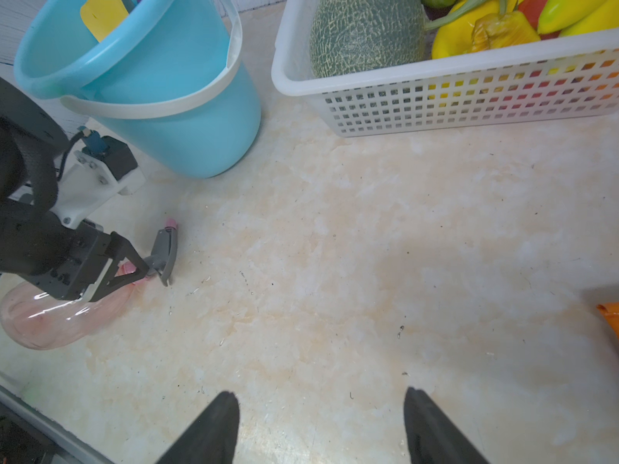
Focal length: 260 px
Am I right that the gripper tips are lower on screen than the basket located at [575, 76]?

yes

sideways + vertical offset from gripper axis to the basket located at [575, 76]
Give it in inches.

right: 7.5 inches, up: 4.2 inches

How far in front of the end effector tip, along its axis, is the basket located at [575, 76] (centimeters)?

16.8 centimeters

